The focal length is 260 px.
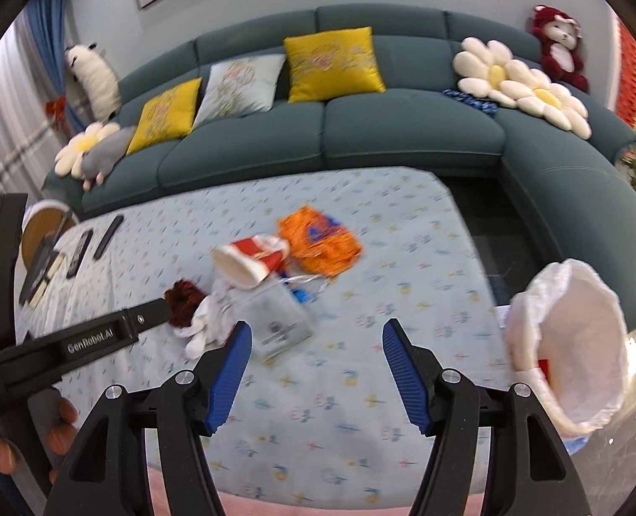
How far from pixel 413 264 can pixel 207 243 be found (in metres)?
0.346

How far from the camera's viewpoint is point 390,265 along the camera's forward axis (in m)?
0.350

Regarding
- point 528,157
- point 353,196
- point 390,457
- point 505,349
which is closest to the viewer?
point 390,457

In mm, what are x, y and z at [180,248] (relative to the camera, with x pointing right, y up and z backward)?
(-258, 18, -443)

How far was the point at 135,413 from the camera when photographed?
60mm

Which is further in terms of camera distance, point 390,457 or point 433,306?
point 433,306

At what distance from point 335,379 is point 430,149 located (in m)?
0.807

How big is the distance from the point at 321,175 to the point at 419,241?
0.251 m

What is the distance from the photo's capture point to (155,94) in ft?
3.732

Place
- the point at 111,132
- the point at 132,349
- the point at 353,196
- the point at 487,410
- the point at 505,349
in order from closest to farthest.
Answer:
1. the point at 487,410
2. the point at 505,349
3. the point at 132,349
4. the point at 353,196
5. the point at 111,132

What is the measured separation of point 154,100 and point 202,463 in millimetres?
1692

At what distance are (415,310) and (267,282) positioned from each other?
0.185 m

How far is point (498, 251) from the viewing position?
2.748 feet

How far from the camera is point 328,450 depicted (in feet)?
0.698

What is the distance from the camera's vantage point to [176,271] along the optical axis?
408 mm

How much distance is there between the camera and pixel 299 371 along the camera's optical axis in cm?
27.5

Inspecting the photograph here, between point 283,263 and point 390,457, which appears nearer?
point 390,457

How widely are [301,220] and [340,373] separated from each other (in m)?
0.246

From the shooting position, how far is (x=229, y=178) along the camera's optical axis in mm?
904

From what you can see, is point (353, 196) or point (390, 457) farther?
point (353, 196)

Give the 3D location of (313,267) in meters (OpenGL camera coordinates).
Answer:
(-0.006, -0.013, -0.357)

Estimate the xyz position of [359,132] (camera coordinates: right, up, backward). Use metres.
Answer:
(0.140, 0.420, -0.797)

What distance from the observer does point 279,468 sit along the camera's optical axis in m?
0.204
